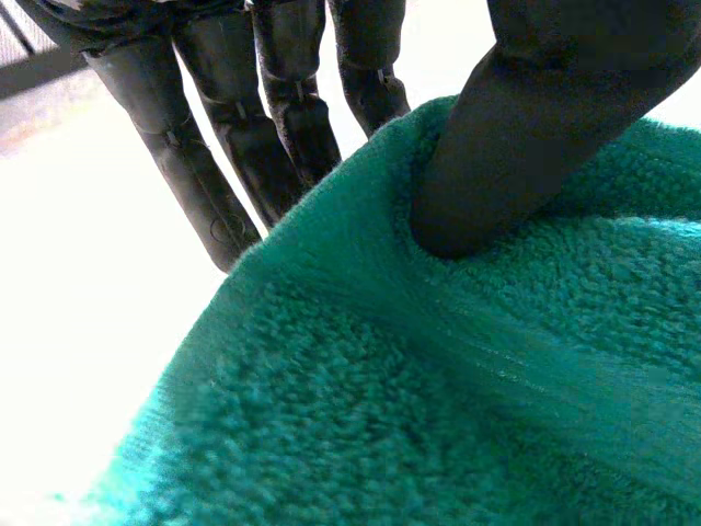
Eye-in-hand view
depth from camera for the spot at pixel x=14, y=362 74.2 cm
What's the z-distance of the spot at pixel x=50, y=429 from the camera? 67.6 cm
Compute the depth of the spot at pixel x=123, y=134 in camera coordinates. 106.5 cm
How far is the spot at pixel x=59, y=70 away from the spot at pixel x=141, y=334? 91.6 cm
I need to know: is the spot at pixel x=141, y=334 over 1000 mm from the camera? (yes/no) no
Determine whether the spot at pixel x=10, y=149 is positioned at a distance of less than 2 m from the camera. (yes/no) yes
